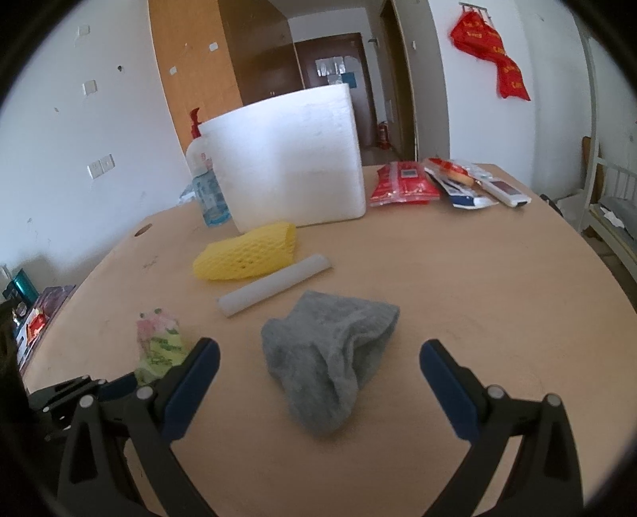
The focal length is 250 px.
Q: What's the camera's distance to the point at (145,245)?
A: approximately 40.0 cm
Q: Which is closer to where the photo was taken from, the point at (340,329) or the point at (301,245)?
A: the point at (340,329)
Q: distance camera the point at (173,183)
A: approximately 141.1 cm
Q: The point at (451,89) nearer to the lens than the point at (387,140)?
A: yes
